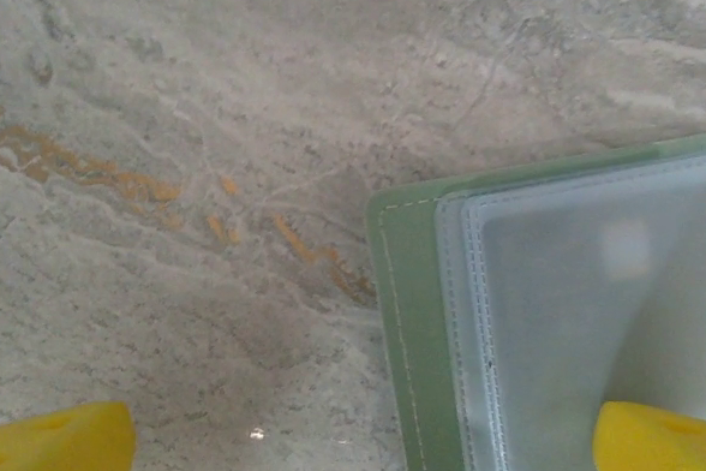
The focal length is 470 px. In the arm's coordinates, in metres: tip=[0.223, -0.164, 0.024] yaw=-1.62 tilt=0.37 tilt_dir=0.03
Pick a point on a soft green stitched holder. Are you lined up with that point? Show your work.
Soft green stitched holder: pixel (510, 268)
Spot straight below the gripper: (363, 405)
Gap right in the picture ≈ 0.029 m
Gap up in the picture ≈ 0.031 m
Picture right, in the arm's axes = (cos(yaw), sin(yaw)) = (cos(-1.62), sin(-1.62)) = (-0.049, -0.999)
Picture up, in the arm's axes = (-sin(yaw), cos(yaw)) = (0.999, -0.049)
Move = gap right × picture right + gap up × picture up = 0.029 × (-0.049, -0.999) + 0.031 × (0.999, -0.049) = (0.030, -0.030) m
New position = tip + move = (0.223, -0.164) + (0.030, -0.030) = (0.253, -0.194) m
Length of the move = √(0.030² + (-0.030)²) = 0.042 m
Lined up (within 0.02 m)? 0.042 ≥ 0.02, so no
